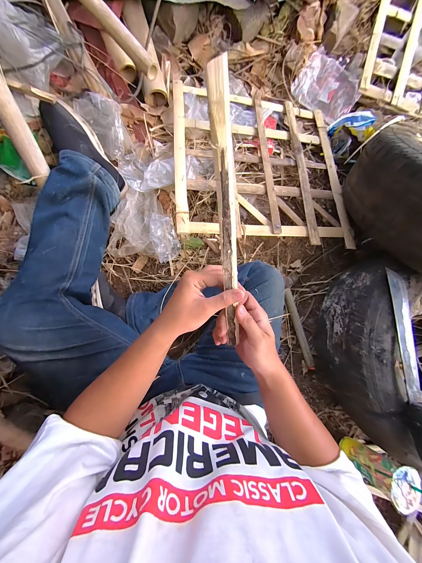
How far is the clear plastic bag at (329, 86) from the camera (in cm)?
67.5
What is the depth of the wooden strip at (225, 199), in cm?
23.6
